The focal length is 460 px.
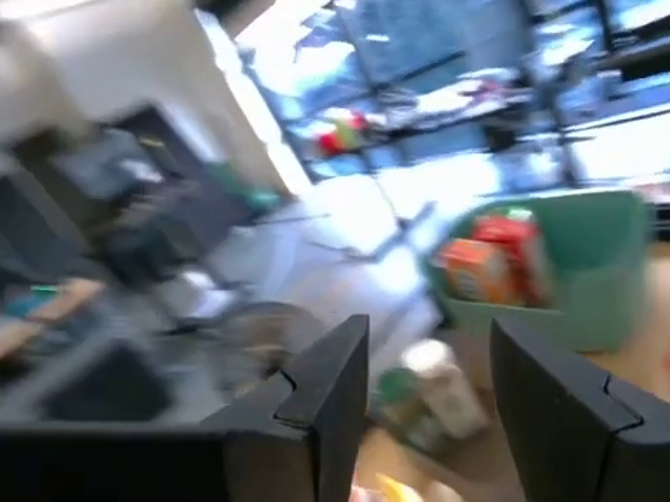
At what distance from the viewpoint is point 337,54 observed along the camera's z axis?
12.934 feet

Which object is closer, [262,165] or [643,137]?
[643,137]

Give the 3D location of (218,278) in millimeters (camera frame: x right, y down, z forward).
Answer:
(-913, 216, 3788)

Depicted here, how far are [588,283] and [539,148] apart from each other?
2911 mm

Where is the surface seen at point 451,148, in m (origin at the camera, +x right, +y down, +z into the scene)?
(1.044, -0.912, 4.018)

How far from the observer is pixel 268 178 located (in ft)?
15.736

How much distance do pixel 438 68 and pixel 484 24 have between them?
2.139 ft

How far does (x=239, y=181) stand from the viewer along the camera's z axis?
4.616 meters

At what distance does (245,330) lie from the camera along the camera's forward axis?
6.122 ft

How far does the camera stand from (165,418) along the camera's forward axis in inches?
104.55

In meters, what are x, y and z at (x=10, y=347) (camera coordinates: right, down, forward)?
(-1.670, 0.503, 2.563)

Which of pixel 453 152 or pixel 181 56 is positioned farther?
pixel 181 56

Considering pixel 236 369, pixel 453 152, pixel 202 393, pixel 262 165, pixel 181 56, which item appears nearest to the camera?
pixel 236 369

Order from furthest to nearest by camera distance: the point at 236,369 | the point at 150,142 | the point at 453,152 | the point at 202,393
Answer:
1. the point at 453,152
2. the point at 150,142
3. the point at 202,393
4. the point at 236,369

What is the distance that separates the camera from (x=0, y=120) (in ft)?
11.937

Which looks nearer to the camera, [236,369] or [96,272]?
[236,369]

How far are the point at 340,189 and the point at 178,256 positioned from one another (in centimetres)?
183.7

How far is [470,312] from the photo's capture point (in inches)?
22.61

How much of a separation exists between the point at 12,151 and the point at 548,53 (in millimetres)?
3734

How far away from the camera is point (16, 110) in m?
3.683

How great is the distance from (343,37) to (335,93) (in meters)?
0.479

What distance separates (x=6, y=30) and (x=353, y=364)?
4.581 meters

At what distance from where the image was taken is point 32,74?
3.740 meters
